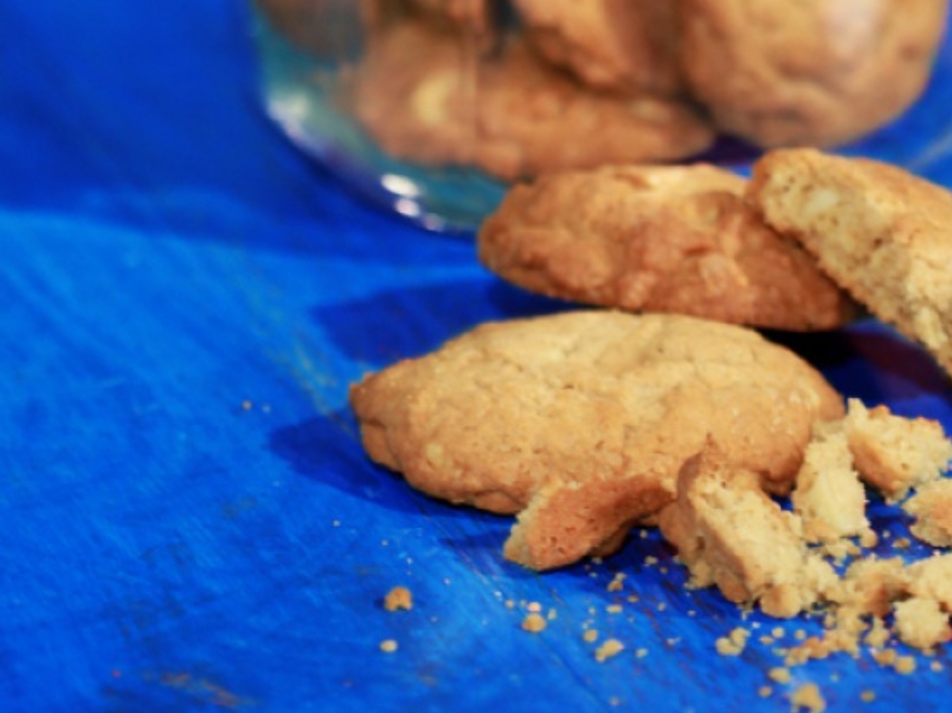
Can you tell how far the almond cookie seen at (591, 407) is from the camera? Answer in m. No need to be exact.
approximately 0.65 m
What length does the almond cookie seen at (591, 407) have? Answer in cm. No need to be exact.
approximately 8 cm
